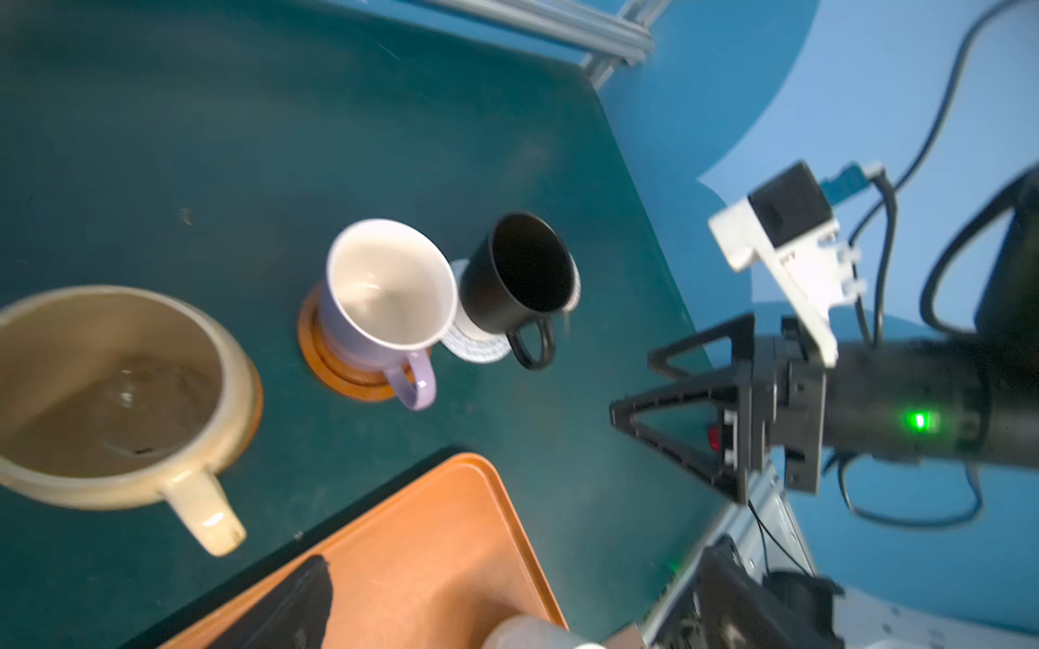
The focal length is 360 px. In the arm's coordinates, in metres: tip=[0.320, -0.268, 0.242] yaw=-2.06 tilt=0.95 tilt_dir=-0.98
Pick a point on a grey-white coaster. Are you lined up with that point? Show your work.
Grey-white coaster: pixel (478, 349)
Going straight down, the gripper lands at: (344, 521)
Gap right in the picture ≈ 0.105 m
Gap up in the picture ≈ 0.145 m
Picture right, in the arm's axes = (cos(yaw), sin(yaw)) = (cos(-2.06), sin(-2.06)) = (-0.470, -0.883)
Picture up, in the arm's axes = (-sin(yaw), cos(yaw)) = (0.883, -0.470)
Move = gap right * picture right + gap up * picture up = 0.105 * (-0.470, -0.883) + 0.145 * (0.883, -0.470) = (0.079, -0.161) m
Target = tip + move = (0.320, -0.268) + (0.079, -0.161) = (0.399, -0.429) m
Length of the move = sqrt(0.079^2 + (-0.161)^2) = 0.179 m
Lined up (within 0.02 m)? 0.179 >= 0.02, so no
